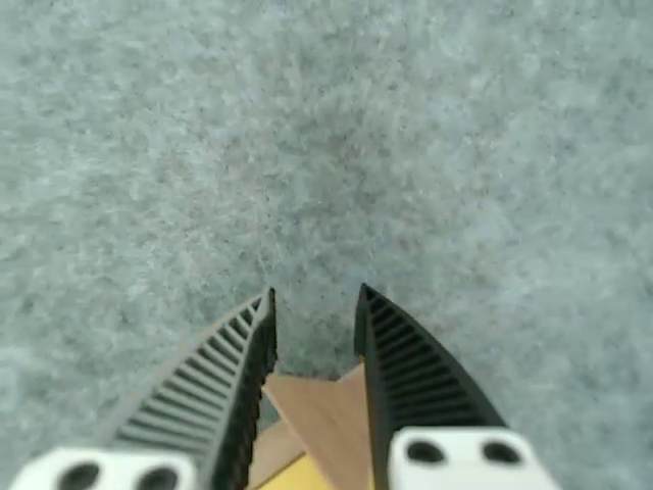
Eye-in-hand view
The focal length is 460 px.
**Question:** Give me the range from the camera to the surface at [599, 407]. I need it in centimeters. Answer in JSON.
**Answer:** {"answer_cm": 14.0}

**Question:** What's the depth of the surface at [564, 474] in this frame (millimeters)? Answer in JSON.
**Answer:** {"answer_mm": 135}

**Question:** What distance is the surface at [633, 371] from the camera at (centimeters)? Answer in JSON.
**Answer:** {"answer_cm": 14.3}

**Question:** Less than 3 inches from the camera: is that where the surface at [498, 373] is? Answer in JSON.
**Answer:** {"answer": false}

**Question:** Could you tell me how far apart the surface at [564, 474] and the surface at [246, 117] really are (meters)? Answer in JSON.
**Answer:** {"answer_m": 0.144}

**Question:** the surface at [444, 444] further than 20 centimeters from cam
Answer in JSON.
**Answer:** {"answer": false}

